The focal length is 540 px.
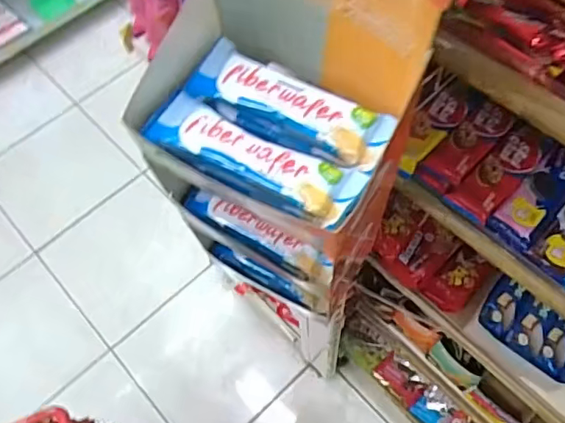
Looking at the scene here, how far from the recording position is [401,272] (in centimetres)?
76.6

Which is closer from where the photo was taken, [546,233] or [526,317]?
[546,233]

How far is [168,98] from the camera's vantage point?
353mm

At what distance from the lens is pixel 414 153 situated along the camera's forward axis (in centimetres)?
61.7

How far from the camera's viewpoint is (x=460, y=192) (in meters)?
0.60

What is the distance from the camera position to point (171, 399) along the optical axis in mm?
1370

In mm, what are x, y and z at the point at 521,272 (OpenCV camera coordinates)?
(251, 64, 568)

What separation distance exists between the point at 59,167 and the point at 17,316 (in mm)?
517

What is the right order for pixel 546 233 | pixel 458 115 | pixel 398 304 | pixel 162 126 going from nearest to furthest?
pixel 162 126, pixel 546 233, pixel 458 115, pixel 398 304

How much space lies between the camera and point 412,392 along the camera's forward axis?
1.16 meters

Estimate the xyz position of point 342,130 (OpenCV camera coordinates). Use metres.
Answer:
(0.038, -0.051, 0.339)

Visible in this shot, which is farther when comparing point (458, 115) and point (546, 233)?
point (458, 115)

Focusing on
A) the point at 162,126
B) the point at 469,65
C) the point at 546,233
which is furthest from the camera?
the point at 546,233

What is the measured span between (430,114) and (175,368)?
103.4 centimetres

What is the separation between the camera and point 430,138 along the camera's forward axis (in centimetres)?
62.4

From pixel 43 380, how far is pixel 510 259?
4.778 feet

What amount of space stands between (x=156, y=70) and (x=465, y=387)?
0.82 meters

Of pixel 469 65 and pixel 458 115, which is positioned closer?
pixel 469 65

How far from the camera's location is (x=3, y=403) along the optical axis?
1.52 m

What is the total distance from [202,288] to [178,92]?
1.14m

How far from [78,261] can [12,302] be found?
0.722ft

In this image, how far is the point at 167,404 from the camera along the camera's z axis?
4.476ft

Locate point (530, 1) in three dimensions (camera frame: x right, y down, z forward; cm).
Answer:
(18.7, -15.9, 40.9)
